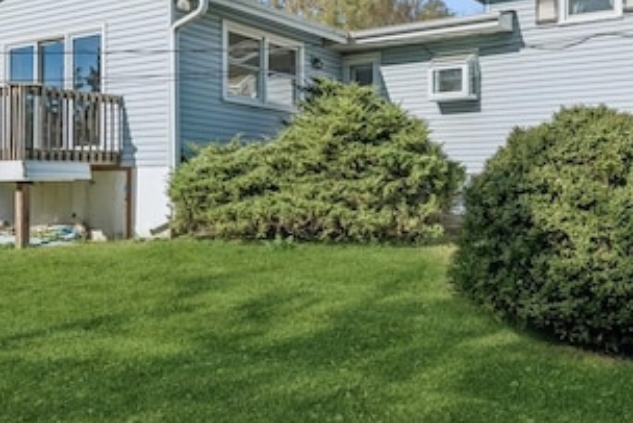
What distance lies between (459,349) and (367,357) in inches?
25.2

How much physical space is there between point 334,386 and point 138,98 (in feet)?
29.6

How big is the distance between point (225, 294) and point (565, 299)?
3514 millimetres

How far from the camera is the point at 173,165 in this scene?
40.2 ft

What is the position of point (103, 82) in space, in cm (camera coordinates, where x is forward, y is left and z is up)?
(1329, 349, 218)

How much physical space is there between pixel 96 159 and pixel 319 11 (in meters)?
15.7

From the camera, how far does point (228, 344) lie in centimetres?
580

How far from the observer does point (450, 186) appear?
36.1ft

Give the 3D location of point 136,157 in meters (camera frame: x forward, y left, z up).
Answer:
(12.91, 2.85, 0.91)

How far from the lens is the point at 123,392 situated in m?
4.80

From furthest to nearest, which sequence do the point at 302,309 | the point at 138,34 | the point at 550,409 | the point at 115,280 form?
the point at 138,34 > the point at 115,280 > the point at 302,309 > the point at 550,409

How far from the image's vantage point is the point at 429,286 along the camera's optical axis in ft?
23.8

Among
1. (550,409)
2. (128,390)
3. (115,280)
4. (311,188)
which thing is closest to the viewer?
(550,409)

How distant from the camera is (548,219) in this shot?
5120 mm

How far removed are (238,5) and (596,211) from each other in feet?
29.3

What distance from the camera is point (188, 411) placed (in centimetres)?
440

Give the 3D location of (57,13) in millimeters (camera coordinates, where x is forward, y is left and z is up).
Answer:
(14008, 4477, 3501)

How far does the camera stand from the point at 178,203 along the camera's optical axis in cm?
1164

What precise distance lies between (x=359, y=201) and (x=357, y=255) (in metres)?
1.47

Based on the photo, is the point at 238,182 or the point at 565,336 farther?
the point at 238,182

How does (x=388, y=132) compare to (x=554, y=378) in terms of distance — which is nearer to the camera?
(x=554, y=378)

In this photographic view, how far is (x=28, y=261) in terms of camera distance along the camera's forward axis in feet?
32.6

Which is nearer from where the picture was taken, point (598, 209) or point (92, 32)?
point (598, 209)
